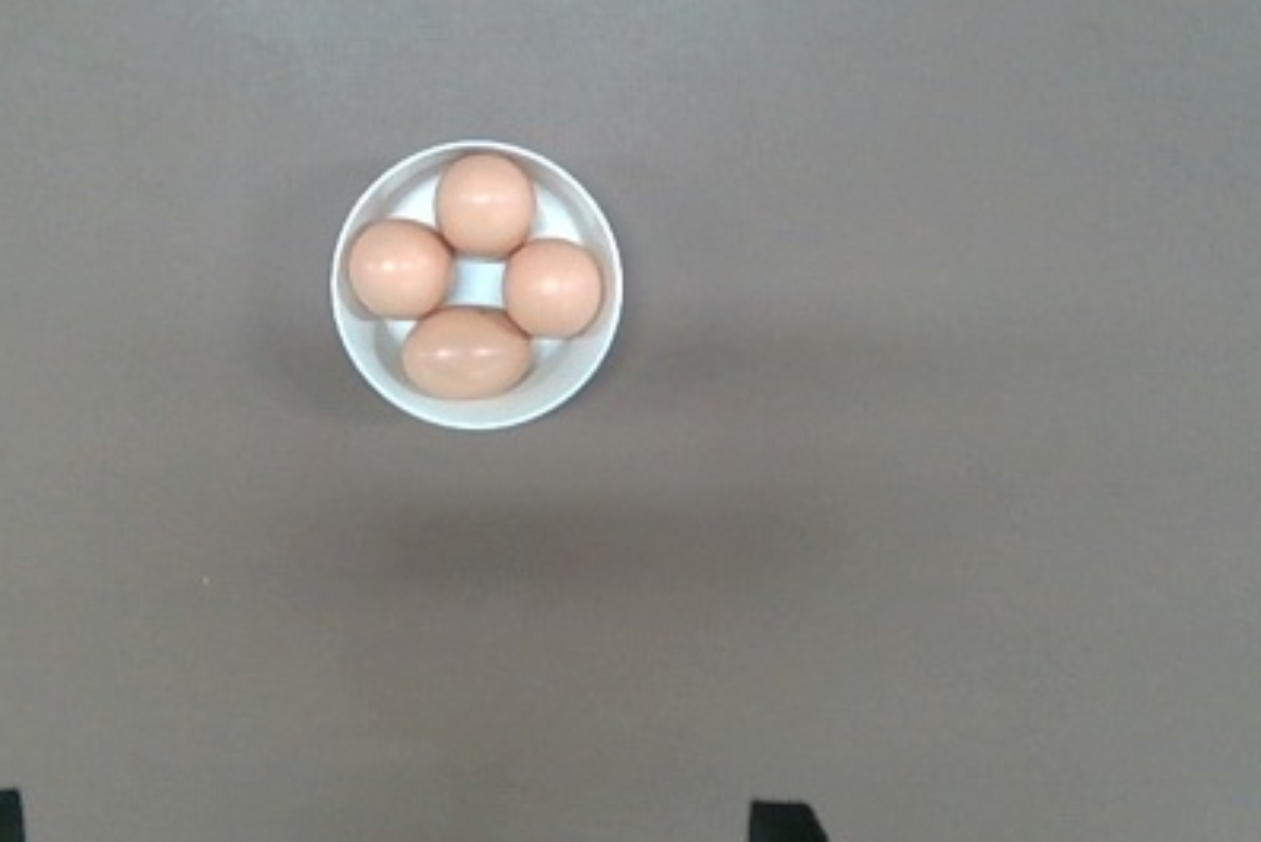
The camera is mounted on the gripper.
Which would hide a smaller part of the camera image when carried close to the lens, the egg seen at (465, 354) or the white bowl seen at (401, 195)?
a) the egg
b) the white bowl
a) the egg
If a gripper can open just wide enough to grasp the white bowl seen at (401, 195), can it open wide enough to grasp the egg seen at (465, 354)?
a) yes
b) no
a) yes
